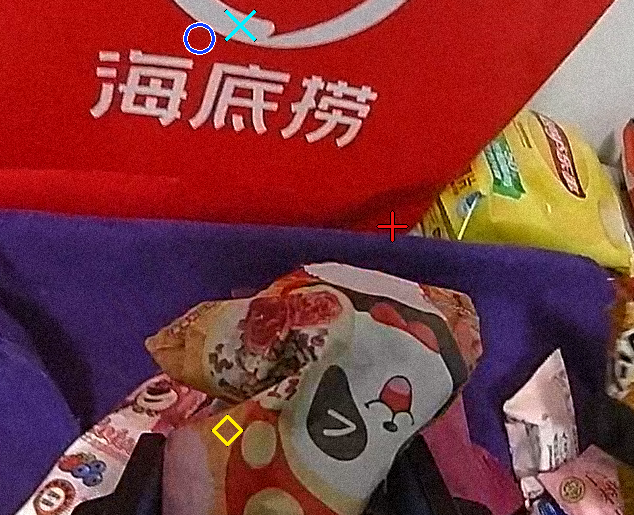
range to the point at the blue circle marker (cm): 16.5
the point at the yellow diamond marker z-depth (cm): 9.4
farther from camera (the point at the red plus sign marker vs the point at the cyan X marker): point at the red plus sign marker
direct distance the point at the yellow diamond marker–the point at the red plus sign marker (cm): 18.4
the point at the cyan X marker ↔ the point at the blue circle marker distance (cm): 1.3
